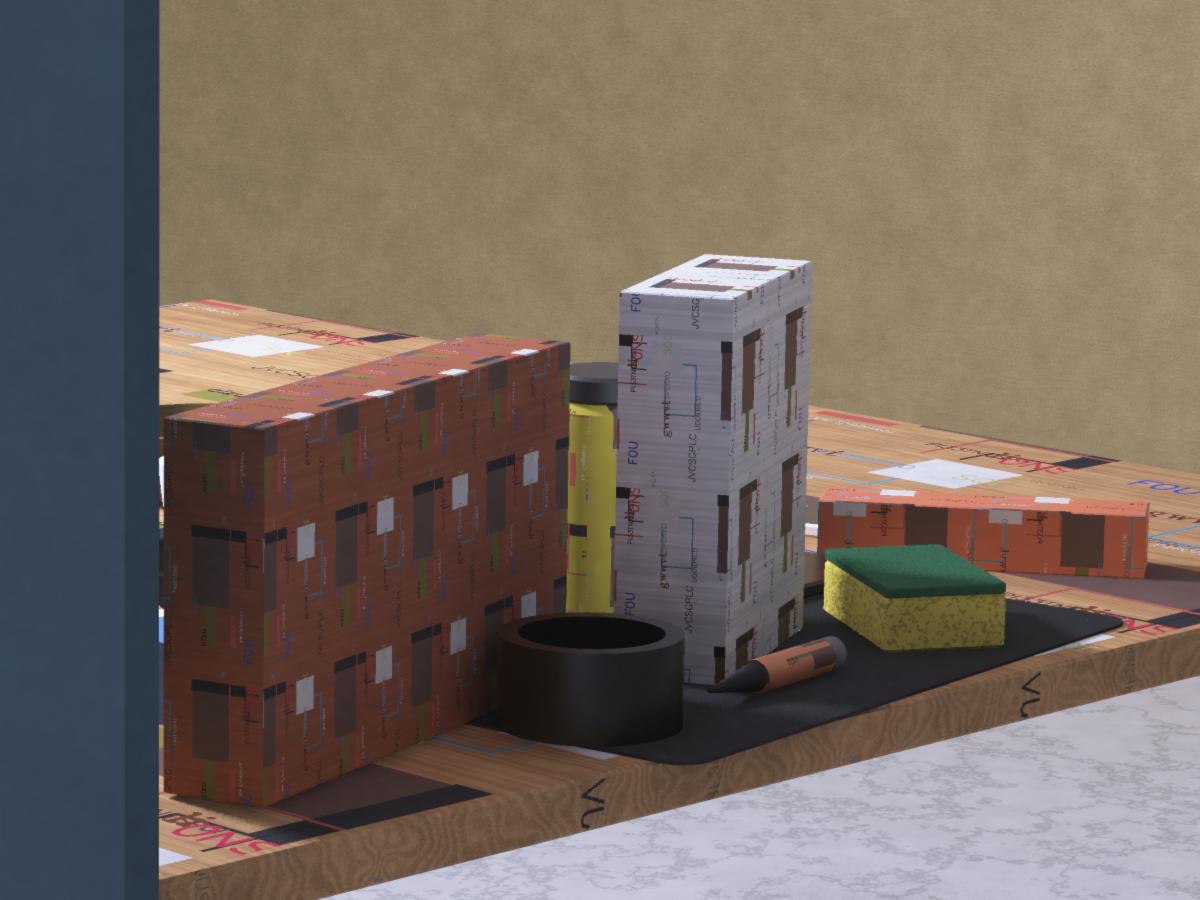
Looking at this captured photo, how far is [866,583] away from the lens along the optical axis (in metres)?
2.575

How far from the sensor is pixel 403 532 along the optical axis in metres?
2.297

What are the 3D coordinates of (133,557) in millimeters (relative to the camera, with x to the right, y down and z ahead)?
(-204, 47, 2033)

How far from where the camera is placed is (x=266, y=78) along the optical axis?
691.3cm

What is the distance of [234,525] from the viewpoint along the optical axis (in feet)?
7.172

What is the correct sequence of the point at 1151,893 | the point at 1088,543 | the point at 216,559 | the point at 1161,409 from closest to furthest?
the point at 216,559, the point at 1088,543, the point at 1151,893, the point at 1161,409

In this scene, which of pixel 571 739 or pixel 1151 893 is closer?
pixel 571 739

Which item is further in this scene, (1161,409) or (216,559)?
(1161,409)

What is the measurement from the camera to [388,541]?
7.495 ft

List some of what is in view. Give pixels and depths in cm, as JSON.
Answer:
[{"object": "box", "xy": [356, 560], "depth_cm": 225.8}]

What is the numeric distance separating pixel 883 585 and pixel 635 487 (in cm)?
17.2

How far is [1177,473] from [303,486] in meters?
1.038

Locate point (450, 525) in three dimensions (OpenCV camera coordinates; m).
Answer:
(-0.075, 0.038, 2.339)

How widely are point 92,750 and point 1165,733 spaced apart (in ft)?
11.317

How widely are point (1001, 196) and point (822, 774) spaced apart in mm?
1323

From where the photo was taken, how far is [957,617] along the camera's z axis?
2557 mm

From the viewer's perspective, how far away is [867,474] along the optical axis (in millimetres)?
3078

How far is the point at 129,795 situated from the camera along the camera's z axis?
2051 mm
